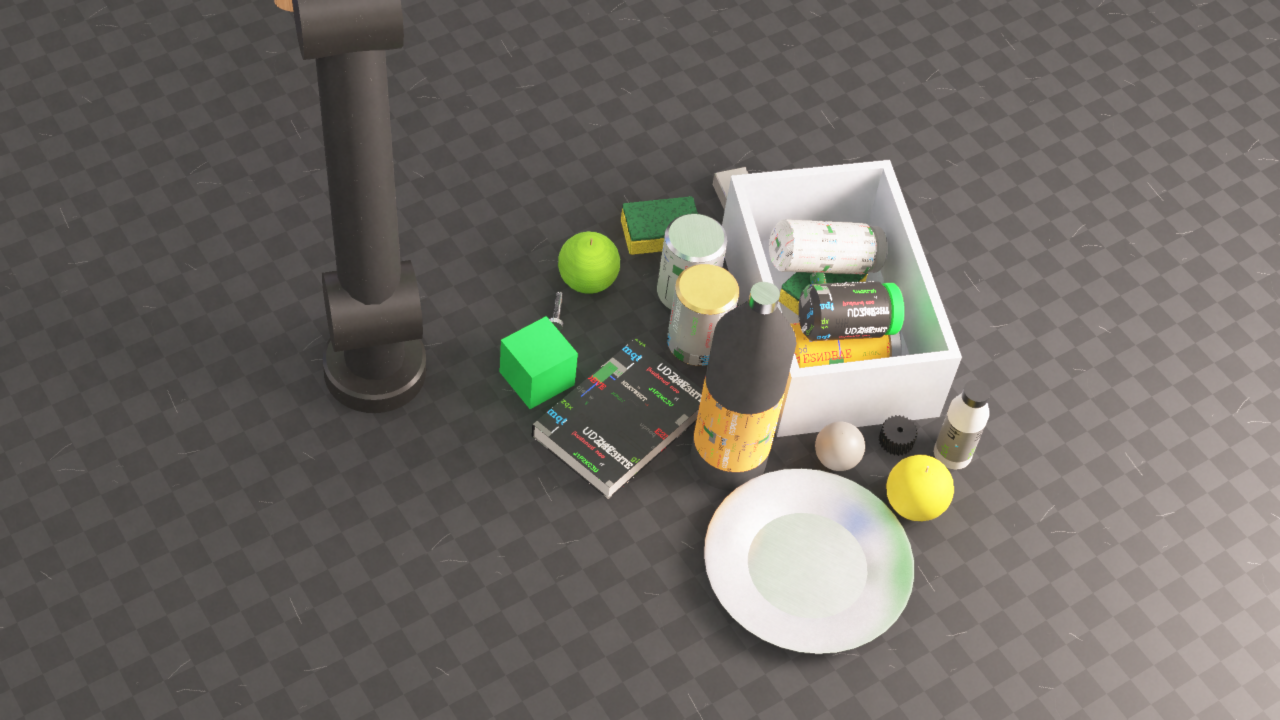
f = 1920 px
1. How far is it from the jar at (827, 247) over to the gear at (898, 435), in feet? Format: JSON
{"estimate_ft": 0.8}
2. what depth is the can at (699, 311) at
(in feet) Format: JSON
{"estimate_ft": 7.2}
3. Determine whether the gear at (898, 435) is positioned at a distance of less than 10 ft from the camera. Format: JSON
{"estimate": true}
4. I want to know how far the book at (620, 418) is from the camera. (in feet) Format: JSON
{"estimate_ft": 7.2}
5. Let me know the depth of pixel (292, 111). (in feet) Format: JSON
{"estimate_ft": 8.1}
